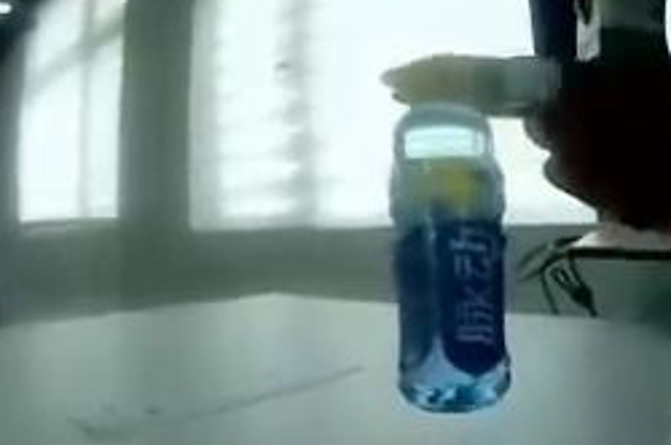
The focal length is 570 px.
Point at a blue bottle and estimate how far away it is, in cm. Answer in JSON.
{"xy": [446, 180], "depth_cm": 31.5}
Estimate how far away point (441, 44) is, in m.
1.578
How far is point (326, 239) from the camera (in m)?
1.933
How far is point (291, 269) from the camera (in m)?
2.058
